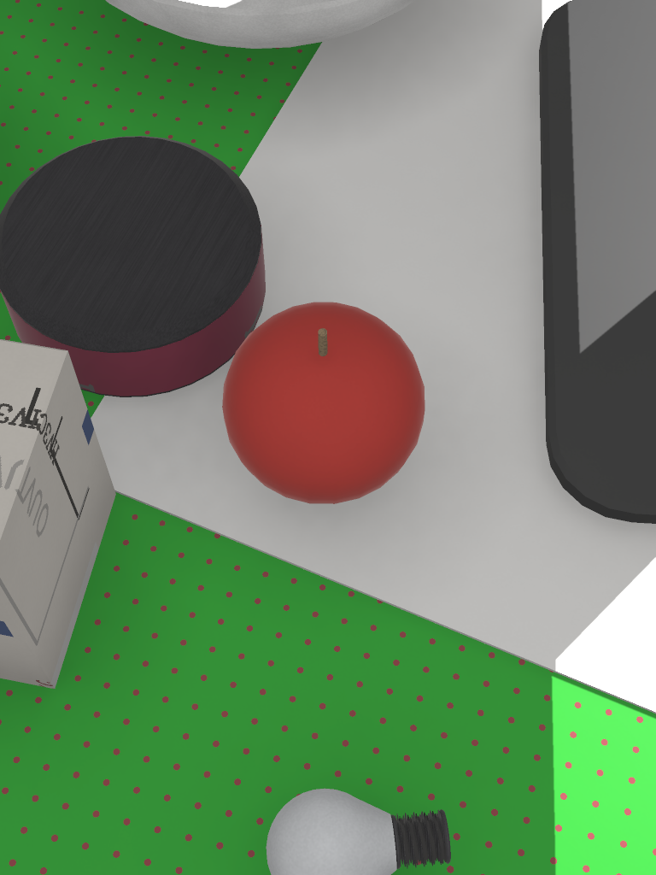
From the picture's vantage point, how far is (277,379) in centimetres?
35.4

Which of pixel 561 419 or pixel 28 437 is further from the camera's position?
pixel 561 419

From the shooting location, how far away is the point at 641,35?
1.560 ft

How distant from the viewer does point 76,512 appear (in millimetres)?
357

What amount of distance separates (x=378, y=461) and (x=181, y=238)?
0.10 metres

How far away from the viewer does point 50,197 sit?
1.337ft

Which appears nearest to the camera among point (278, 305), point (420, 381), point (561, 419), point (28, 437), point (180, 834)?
point (28, 437)

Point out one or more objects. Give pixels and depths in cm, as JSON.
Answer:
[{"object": "can", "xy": [134, 263], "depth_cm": 39.5}]

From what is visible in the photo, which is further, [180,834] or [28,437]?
[180,834]

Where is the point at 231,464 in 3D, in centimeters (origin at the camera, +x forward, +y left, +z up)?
(40.0, 3.0, -0.8)

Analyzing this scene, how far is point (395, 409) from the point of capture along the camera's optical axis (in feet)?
1.17

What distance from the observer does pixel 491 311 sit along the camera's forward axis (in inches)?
16.84

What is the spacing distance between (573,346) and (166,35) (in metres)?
0.21

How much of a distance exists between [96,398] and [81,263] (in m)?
0.04

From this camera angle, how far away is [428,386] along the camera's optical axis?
0.41 metres

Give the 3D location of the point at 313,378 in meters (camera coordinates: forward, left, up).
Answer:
(0.352, 0.004, 0.016)

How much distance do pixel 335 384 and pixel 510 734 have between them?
110 millimetres

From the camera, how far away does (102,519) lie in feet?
1.27
